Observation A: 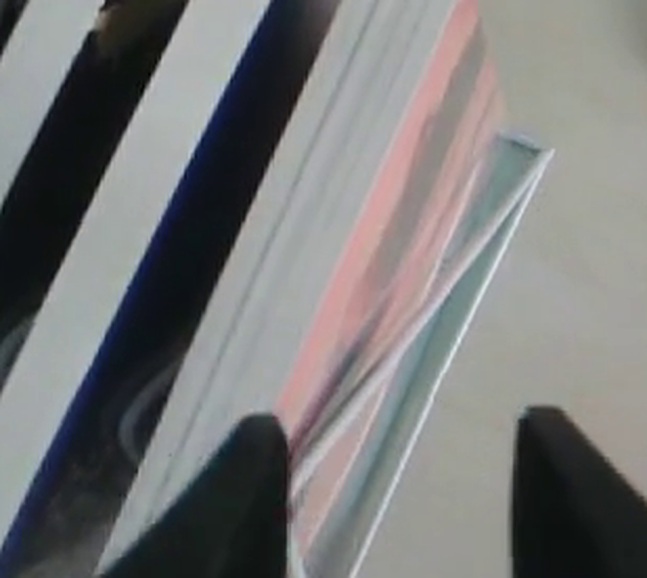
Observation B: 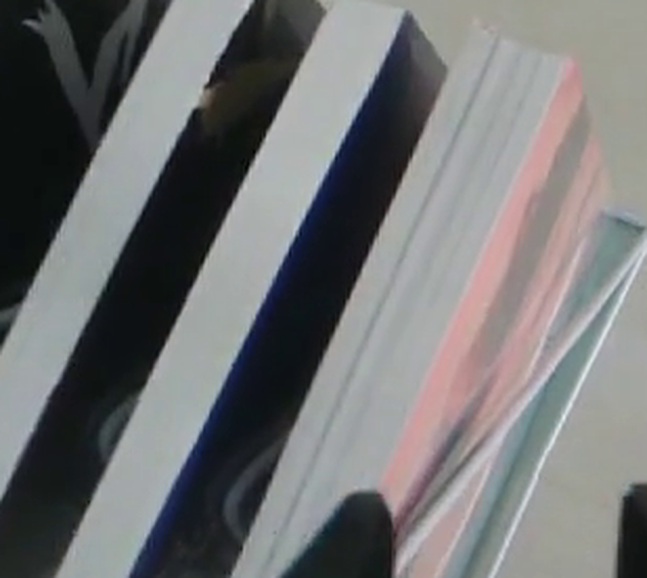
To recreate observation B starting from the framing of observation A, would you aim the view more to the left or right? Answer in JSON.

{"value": "left"}

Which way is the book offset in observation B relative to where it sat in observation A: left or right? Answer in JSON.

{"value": "right"}

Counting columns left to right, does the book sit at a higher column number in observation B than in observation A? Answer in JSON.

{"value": "yes"}

